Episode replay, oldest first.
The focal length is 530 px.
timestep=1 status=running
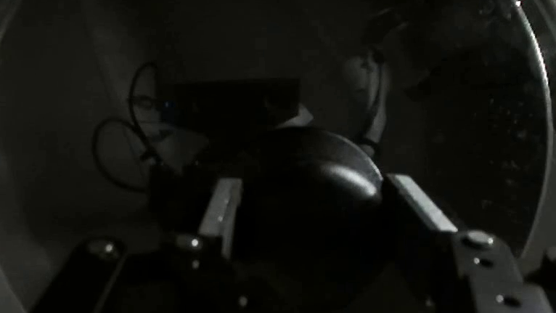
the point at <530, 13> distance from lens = 20.5 cm
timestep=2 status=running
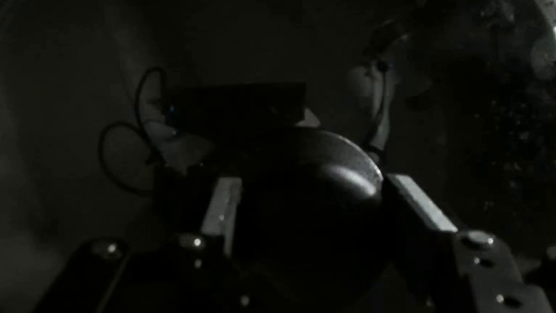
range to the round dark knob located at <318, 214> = 15.5 cm
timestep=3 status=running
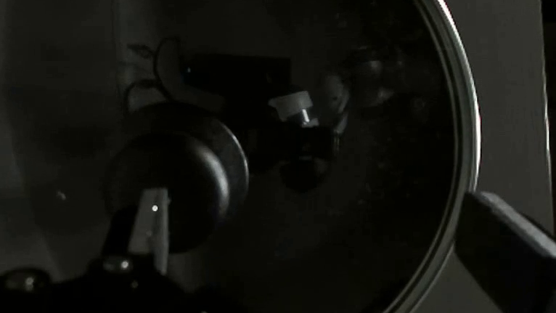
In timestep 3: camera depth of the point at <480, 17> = 33.4 cm
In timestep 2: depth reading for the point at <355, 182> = 15.6 cm
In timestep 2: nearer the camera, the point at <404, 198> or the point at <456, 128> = the point at <404, 198>
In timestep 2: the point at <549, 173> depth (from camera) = 20.9 cm
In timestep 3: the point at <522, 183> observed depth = 35.7 cm
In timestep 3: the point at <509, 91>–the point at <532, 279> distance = 23.5 cm
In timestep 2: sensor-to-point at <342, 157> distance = 16.1 cm
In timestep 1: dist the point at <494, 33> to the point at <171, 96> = 12.3 cm
